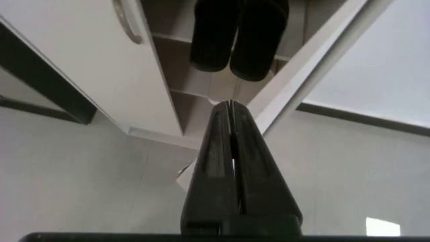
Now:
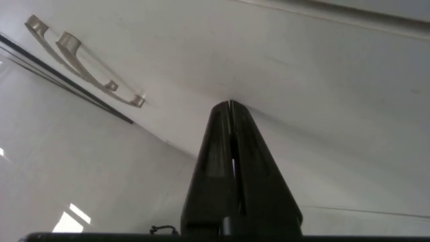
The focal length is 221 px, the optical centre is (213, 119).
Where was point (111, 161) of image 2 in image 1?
[71, 166]
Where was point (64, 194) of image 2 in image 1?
[19, 214]
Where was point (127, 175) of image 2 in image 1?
[93, 175]
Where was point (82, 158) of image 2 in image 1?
[35, 172]
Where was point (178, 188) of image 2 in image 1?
[150, 172]
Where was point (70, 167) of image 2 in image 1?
[19, 184]
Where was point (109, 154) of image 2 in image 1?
[68, 159]
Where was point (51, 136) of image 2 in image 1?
out of view
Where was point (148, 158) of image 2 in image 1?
[113, 154]
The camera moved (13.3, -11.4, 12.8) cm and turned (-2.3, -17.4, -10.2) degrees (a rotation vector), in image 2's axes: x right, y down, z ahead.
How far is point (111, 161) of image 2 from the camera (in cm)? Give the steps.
Same point in image 1: (71, 166)
Lens distortion: small
With the camera's turn undone = (71, 166) rotated by (2.3, 17.4, 10.2) degrees = (148, 134)
Disparity in x = 148 - 111 = 37 px
Pixels from centre = 148 - 213 = -65 px
Depth = (focal length * move right - pixels from centre * move ahead) / disparity = (221 * 13.3 - (-65) * 12.8) / 37 = (2939.3 - (-832)) / 37 = 3771.3 / 37 = 101.9 cm
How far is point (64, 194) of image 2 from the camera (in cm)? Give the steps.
Same point in image 1: (19, 214)
Lens distortion: small
With the camera's turn undone = (19, 214) rotated by (2.3, 17.4, 10.2) degrees = (107, 164)
Disparity in x = 107 - 64 = 43 px
Pixels from centre = 107 - 213 = -106 px
Depth = (focal length * move right - pixels from centre * move ahead) / disparity = (221 * 13.3 - (-106) * 12.8) / 43 = (2939.3 - (-1356.8)) / 43 = 4296.1 / 43 = 99.9 cm
